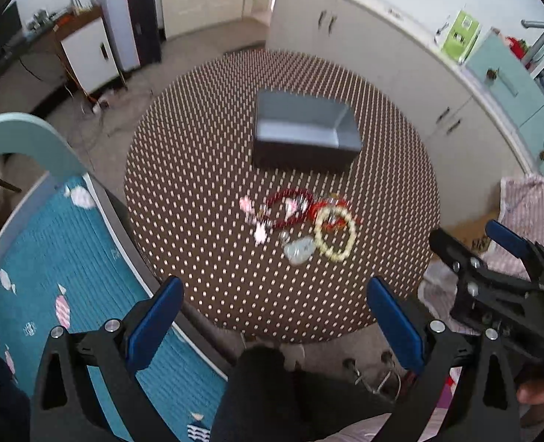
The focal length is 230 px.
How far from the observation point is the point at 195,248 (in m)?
0.250

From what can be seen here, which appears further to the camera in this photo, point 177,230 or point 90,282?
point 90,282

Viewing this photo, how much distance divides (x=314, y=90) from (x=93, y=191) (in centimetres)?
63.9

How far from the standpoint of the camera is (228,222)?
0.266 metres

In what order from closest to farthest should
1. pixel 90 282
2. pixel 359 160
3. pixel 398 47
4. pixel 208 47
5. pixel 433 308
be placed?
pixel 359 160
pixel 90 282
pixel 398 47
pixel 433 308
pixel 208 47

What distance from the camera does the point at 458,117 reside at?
2.053ft

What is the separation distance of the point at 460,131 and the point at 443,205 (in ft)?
1.439

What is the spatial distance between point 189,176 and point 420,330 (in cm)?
28.5

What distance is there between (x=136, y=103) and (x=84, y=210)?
94.4 centimetres

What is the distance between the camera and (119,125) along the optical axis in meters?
0.993

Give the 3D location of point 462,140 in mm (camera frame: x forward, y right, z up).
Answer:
(674, 808, 336)

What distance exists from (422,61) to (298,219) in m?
0.901

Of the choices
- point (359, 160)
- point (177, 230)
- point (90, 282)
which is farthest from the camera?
point (90, 282)

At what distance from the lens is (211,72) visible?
34.8cm

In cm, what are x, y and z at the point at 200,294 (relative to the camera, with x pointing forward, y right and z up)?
(23.5, -7.9, -8.2)

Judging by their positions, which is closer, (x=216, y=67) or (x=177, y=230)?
(x=177, y=230)

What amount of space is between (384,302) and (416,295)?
3.250 ft

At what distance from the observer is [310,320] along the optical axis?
0.244m

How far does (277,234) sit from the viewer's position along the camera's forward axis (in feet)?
0.892

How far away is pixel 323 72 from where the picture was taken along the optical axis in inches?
15.65

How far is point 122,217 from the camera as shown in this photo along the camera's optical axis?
74.4 cm

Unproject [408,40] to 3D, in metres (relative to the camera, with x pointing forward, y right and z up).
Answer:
(0.567, 0.539, 0.714)

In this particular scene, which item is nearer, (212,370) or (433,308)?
(212,370)
